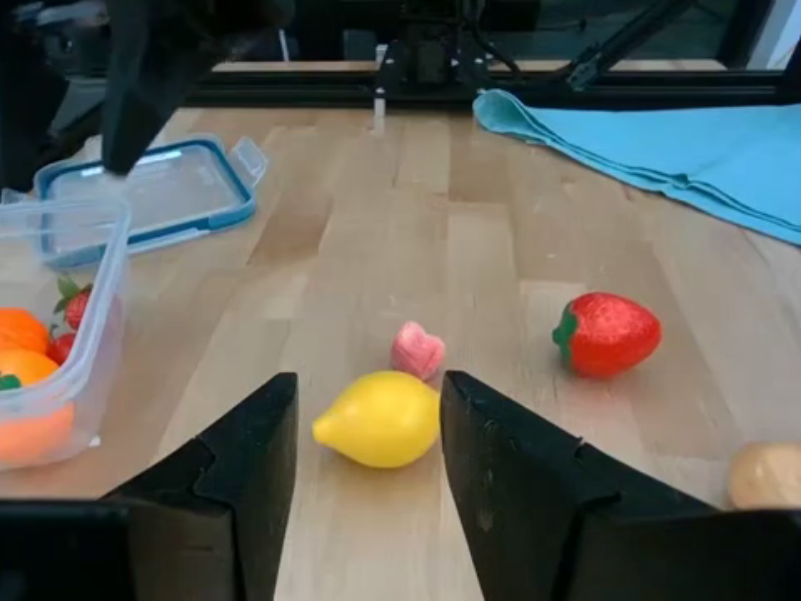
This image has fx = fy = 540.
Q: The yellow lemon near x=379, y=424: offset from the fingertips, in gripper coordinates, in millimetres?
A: Move 14 millimeters right, 73 millimeters down and 106 millimeters forward.
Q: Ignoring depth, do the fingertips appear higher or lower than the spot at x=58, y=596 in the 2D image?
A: In the 2D image, the fingertips appear higher than the spot at x=58, y=596.
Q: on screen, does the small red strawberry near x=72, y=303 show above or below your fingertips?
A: The small red strawberry near x=72, y=303 appears above the fingertips in the picture.
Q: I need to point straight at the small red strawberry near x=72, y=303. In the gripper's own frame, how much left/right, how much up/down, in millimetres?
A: Move 159 millimeters left and 51 millimeters down.
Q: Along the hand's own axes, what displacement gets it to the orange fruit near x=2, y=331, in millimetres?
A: In the end effector's frame, the offset from the fingertips to the orange fruit near x=2, y=331 is 181 millimeters left, 54 millimeters down and 165 millimeters forward.
